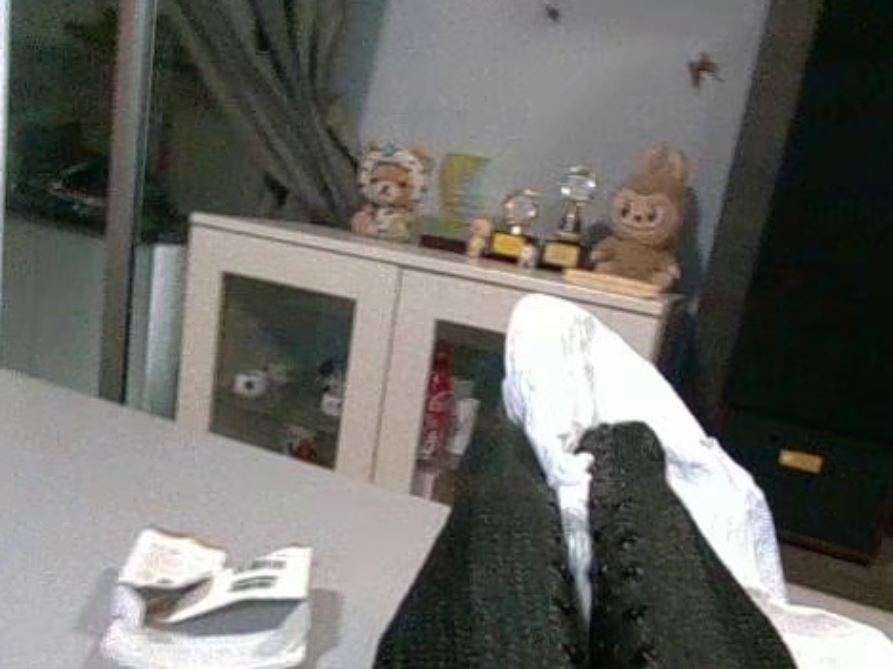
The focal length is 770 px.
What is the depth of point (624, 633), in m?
0.06
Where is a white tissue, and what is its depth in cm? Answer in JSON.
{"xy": [582, 361], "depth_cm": 11.0}
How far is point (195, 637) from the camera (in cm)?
38.8
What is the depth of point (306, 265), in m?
1.07
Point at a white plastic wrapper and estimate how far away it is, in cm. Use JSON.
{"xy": [166, 561], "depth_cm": 40.8}
